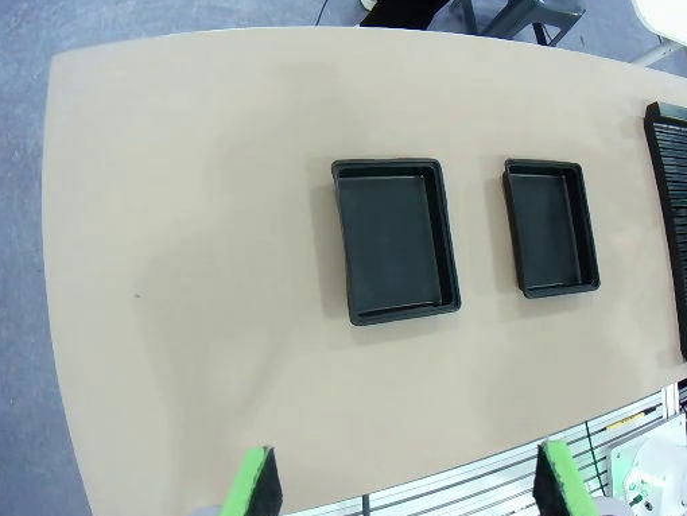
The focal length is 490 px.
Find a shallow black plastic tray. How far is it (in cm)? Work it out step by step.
Position in the image: (546, 194)
Endpoints: (540, 160), (561, 295)
Size in pixels = √((561 − 540)² + (295 − 160)²) = 137 px
True size ≈ 19.1 cm
Depth = focal length × true size / size in pixels = 490 × 19.1 / 137 = 68.3 cm
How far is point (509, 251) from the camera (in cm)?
64.8
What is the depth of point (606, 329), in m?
0.708
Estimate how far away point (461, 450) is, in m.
0.609
